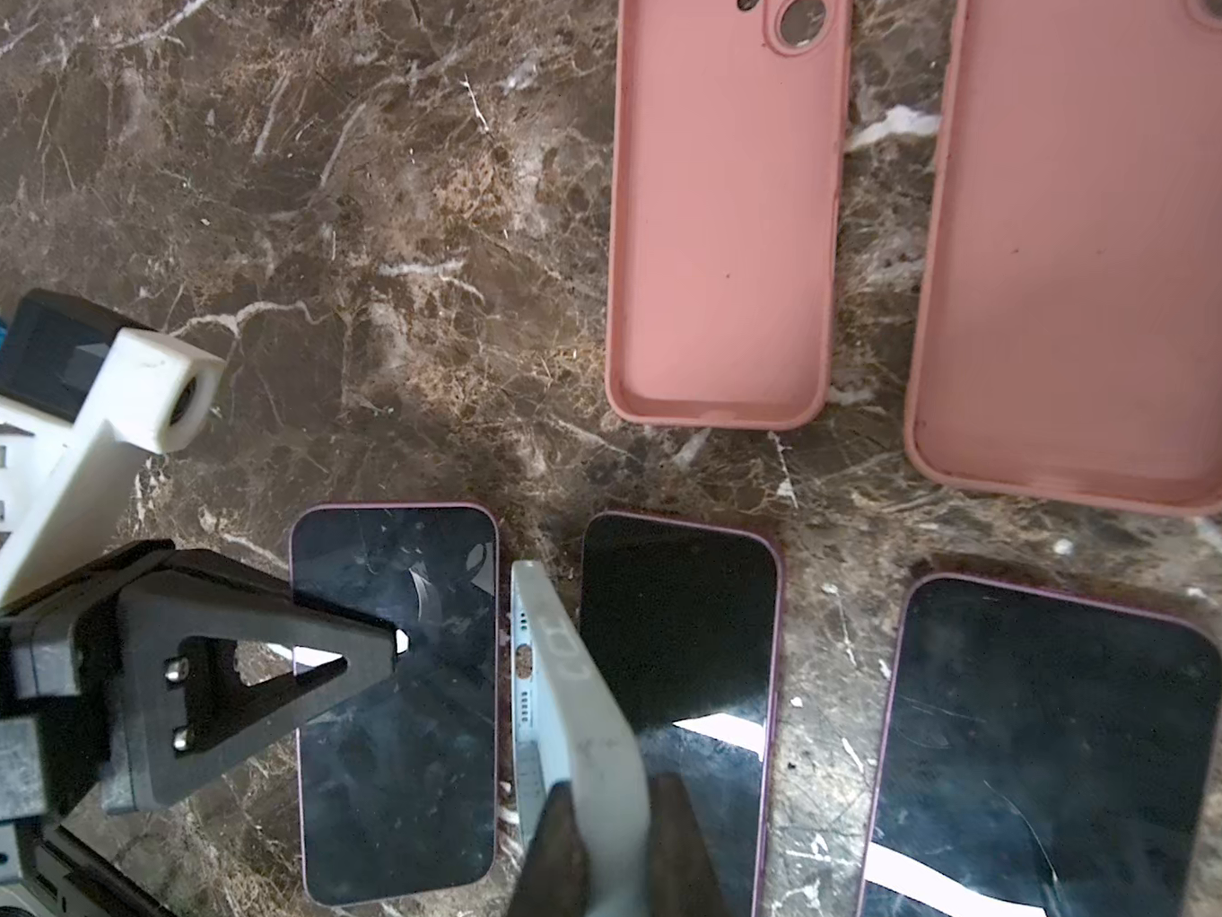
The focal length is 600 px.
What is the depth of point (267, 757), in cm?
31.8
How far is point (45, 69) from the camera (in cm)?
39.9
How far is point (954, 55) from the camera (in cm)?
16.2
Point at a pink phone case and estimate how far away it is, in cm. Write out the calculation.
Pixel: (730, 106)
Opposite edges: (614, 171), (839, 182)
Span in pixels = √((839 - 614)² + (182 - 171)²) = 225 px
True span ≈ 7.5 cm
Depth = focal length · true span / span in pixels = 600 · 7.5 / 225 = 20.0 cm
